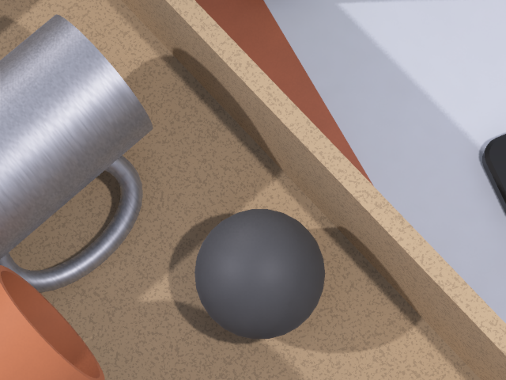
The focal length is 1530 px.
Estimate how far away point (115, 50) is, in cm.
72.4
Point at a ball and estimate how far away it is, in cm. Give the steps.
Position in the image: (259, 274)
Endpoints: (194, 273), (324, 273)
Apparent size = 324 − 194 = 130 px
Actual size ≈ 5.6 cm
Distance from the camera = focal length × actual size / apparent size = 1530 × 5.6 / 130 = 65.9 cm
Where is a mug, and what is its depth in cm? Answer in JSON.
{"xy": [64, 143], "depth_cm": 63.7}
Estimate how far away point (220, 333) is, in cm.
68.7
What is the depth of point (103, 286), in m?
0.694
